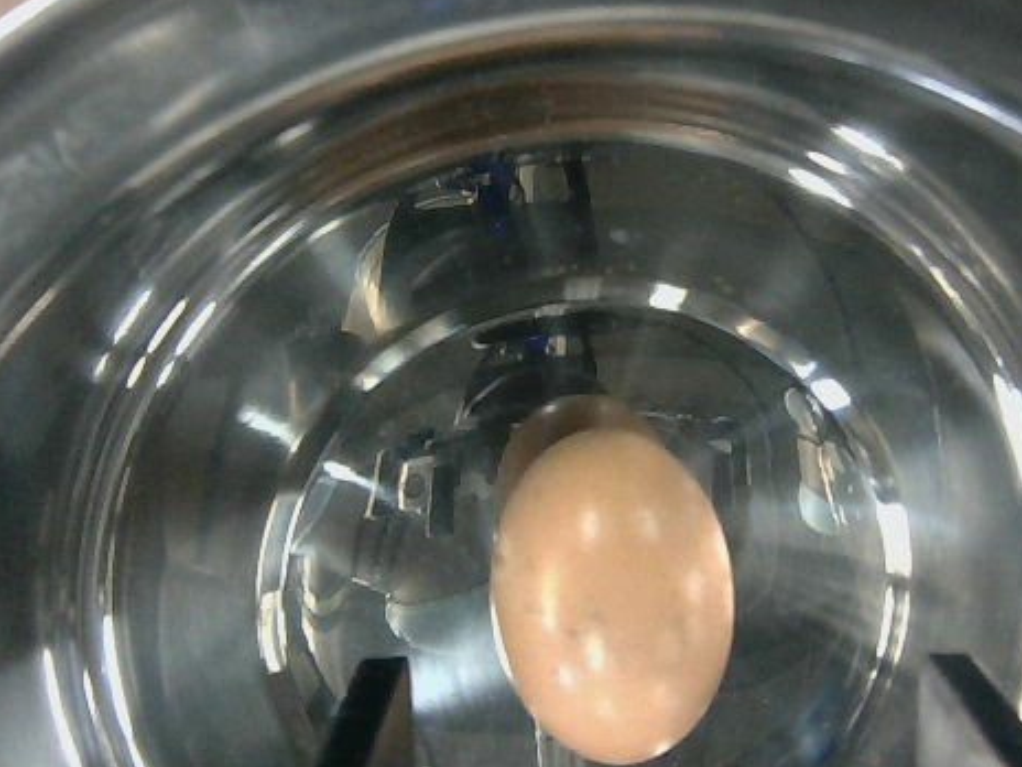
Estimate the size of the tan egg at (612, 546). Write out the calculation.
Real span ≈ 5.5 cm
Edges: (612, 428), (612, 763)
Span in pixels = 763 − 428 = 335 px
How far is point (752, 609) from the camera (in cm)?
22.3
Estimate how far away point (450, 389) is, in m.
0.21
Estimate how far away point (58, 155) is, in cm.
11.1
